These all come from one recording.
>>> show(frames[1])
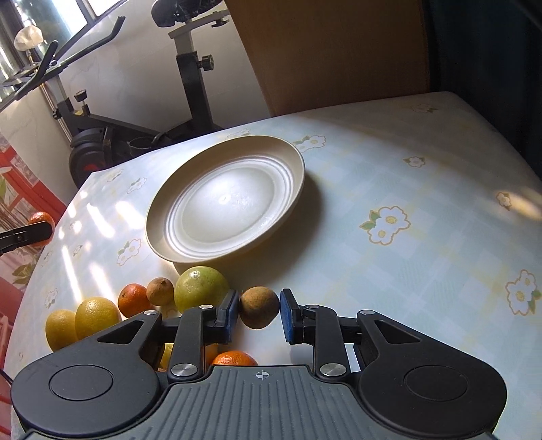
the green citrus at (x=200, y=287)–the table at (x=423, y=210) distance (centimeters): 20.6
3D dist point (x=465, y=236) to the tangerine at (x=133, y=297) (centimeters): 31.1
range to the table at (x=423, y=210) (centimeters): 19.7
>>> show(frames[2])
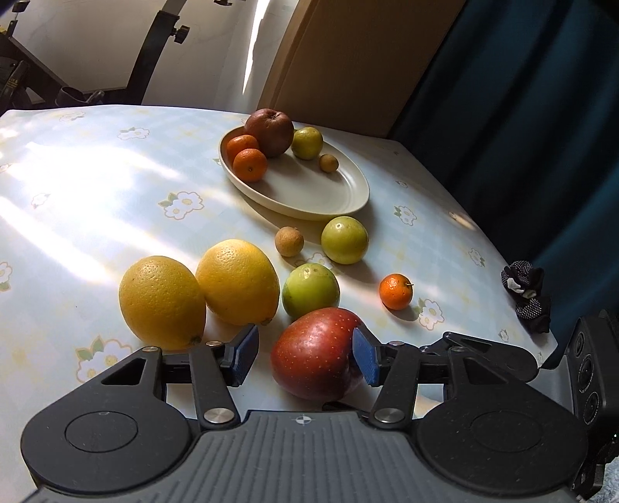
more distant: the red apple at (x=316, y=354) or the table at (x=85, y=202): table
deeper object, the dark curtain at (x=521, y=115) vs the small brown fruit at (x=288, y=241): dark curtain
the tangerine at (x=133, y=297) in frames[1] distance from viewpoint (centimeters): 21.9
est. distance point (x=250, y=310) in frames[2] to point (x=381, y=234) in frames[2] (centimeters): 22.4
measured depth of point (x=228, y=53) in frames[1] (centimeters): 81.3
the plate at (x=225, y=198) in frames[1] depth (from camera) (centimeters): 29.4
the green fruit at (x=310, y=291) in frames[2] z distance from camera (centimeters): 20.7
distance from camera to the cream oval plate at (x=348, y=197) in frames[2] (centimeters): 36.7
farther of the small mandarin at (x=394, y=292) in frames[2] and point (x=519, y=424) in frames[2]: small mandarin at (x=394, y=292) in frames[2]
